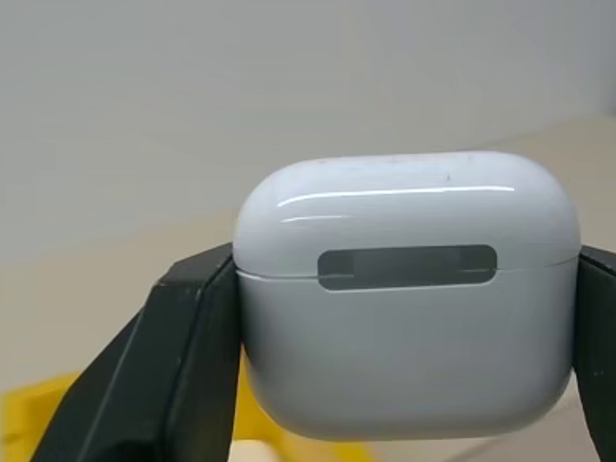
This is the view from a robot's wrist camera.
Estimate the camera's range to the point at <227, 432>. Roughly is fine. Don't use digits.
nine centimetres
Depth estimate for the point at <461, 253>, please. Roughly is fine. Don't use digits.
eight centimetres
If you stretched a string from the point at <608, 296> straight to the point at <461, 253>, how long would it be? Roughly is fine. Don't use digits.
two centimetres
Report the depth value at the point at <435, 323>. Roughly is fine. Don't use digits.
nine centimetres
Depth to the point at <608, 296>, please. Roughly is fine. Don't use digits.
eight centimetres
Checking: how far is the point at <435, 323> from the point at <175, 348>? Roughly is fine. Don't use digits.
four centimetres
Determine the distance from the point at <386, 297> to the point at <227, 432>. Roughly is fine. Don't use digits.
three centimetres
